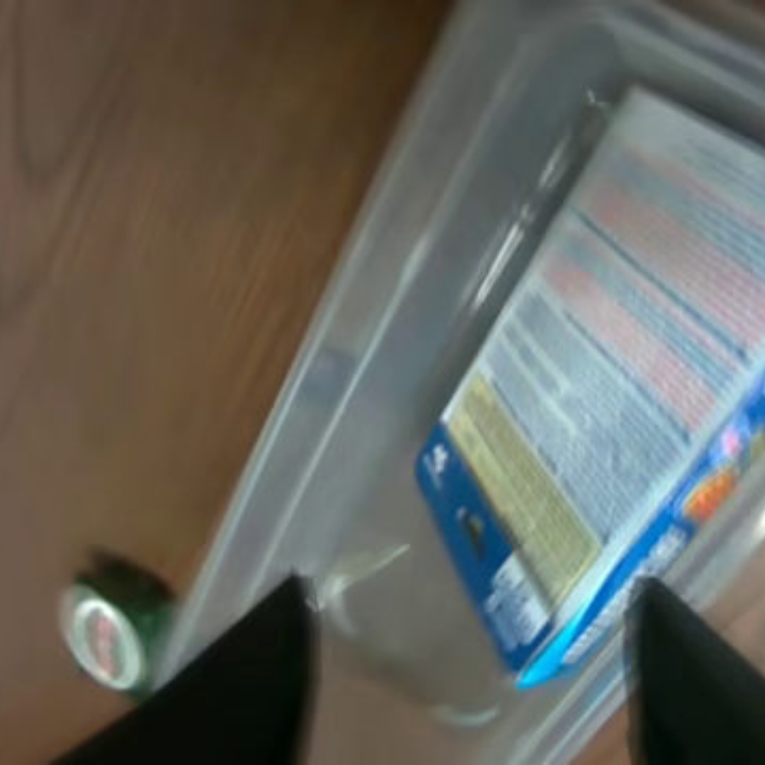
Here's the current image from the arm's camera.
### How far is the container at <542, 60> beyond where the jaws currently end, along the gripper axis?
Approx. 21.9 cm

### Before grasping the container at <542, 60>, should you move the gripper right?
Yes

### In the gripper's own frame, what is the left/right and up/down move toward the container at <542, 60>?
Right by 2.6 cm, up by 7.3 cm

